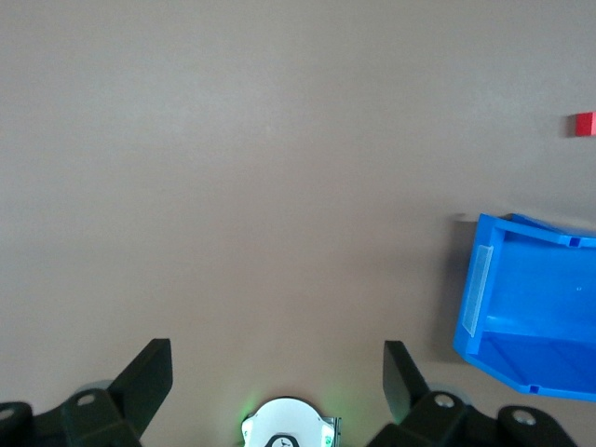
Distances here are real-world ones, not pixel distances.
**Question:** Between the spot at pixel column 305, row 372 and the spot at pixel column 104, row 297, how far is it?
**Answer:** Roughly 0.410 meters.

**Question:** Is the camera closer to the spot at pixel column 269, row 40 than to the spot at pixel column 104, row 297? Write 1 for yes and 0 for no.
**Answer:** 1

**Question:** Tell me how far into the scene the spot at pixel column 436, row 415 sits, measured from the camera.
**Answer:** Roughly 0.099 meters.

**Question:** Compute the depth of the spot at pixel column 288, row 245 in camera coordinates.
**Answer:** Roughly 0.639 meters.

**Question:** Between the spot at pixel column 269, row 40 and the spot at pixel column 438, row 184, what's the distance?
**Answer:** Roughly 0.358 meters.

